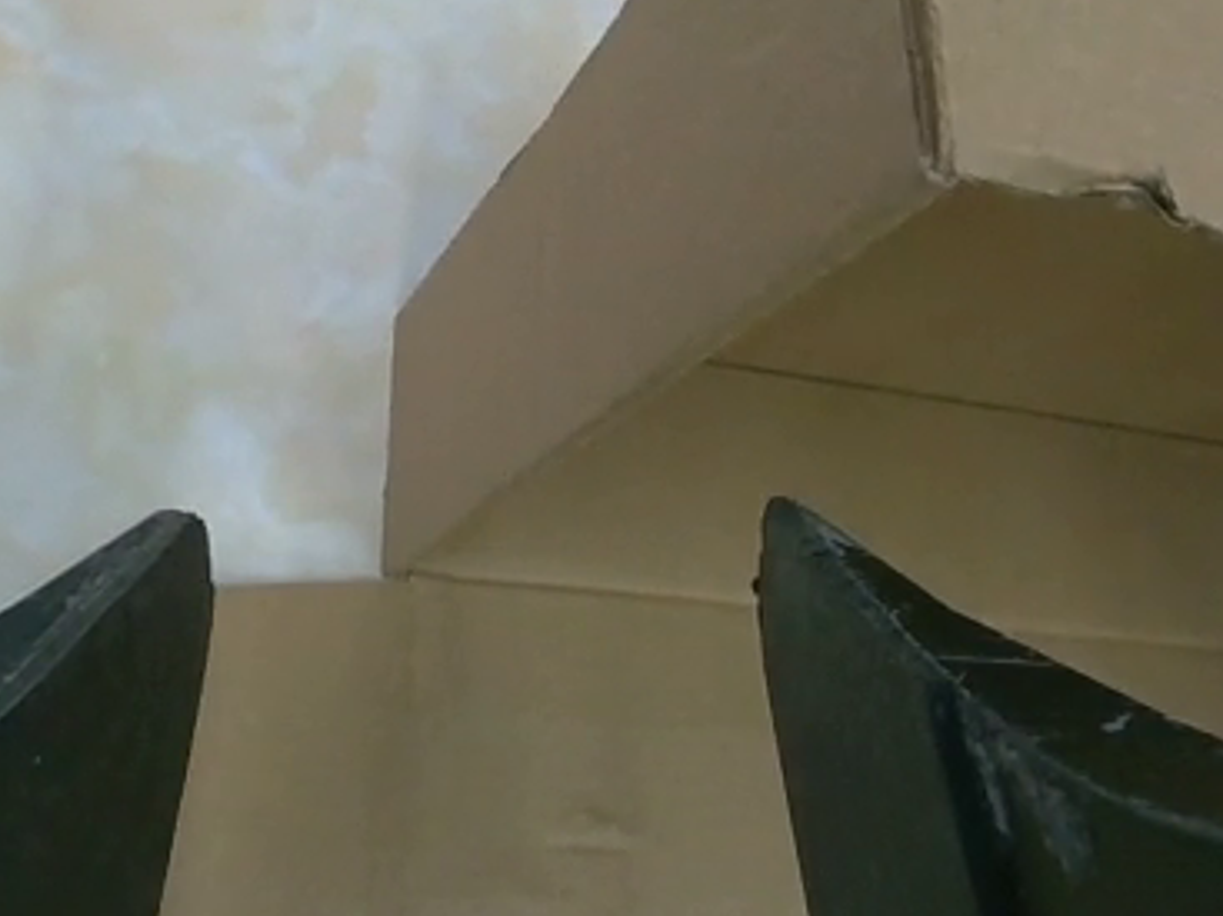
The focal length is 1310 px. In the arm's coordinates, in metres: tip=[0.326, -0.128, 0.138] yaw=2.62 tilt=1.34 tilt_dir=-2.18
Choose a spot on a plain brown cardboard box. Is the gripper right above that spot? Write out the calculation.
Plain brown cardboard box: pixel (1028, 188)
Spot straight below the gripper: (269, 728)
Error right in the image ≈ 0.032 m
Error up in the image ≈ 0.018 m
Image right, in the arm's axes = (cos(yaw), sin(yaw)) = (cos(2.62), sin(2.62)) = (-0.867, 0.498)
Image up, in the arm's axes = (-sin(yaw), cos(yaw)) = (-0.498, -0.867)
Move = error right · image right + error up · image up = 0.032 · (-0.867, 0.498) + 0.018 · (-0.498, -0.867) = (-0.037, 0.000) m
New position = tip + move = (0.326, -0.128) + (-0.037, 0.000) = (0.289, -0.128) m
Length of the move = √((-0.037)² + 0.000²) = 0.037 m
Lined up (within 0.02 m)? 0.037 ≥ 0.02, so no
